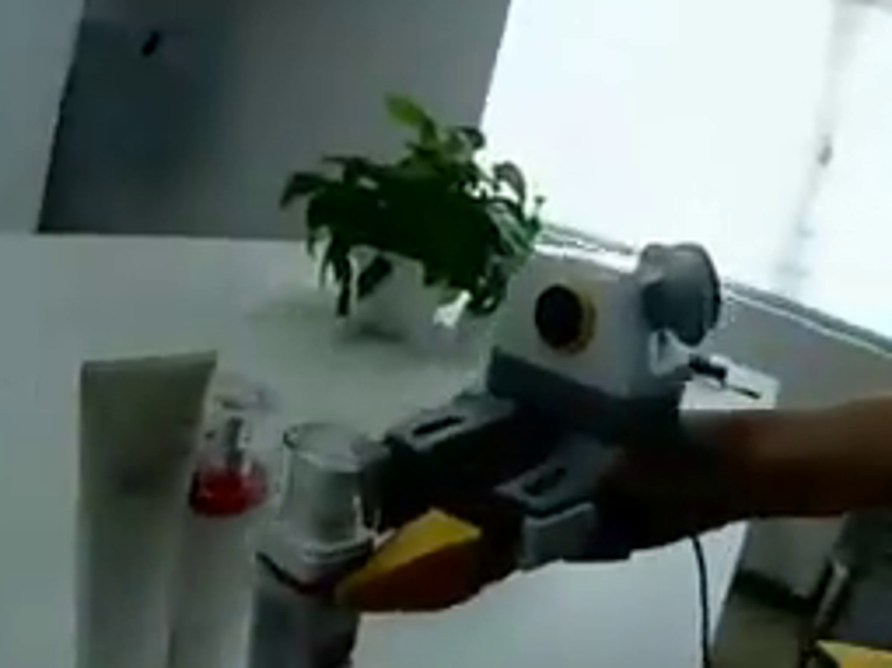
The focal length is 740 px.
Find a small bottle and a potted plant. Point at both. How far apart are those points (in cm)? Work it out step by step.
Small bottle: pixel (320, 536), depth ≈ 20.8 cm
Potted plant: pixel (421, 229), depth ≈ 106.5 cm
Difference across the image ≈ 22.7 cm
Depth difference = 106.5 − 20.8 = 85.7 cm
Straight-line distance = √(difference across the image² + depth difference²) = √(22.7² + 85.7²) = 88.7 cm
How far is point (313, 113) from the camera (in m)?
3.01
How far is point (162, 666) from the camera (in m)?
0.30
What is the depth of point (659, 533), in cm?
30.2
